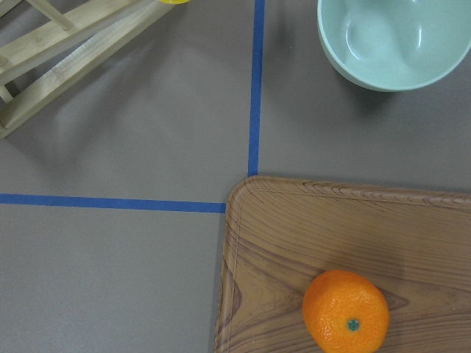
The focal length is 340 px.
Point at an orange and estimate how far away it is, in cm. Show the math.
Pixel: (346, 312)
Edge pixels: (302, 311), (388, 311)
Size in the image = 388 − 302 = 86 px
Physical size ≈ 7.0 cm
Depth = focal length × physical size ÷ size in the image = 340 × 7.0 ÷ 86 = 27.7 cm
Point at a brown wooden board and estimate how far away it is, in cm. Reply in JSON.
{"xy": [293, 229], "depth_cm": 32.4}
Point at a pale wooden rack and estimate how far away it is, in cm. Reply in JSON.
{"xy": [107, 23], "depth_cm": 29.0}
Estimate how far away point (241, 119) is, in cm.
33.9
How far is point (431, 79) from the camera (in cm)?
28.0
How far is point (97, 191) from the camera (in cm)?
33.9
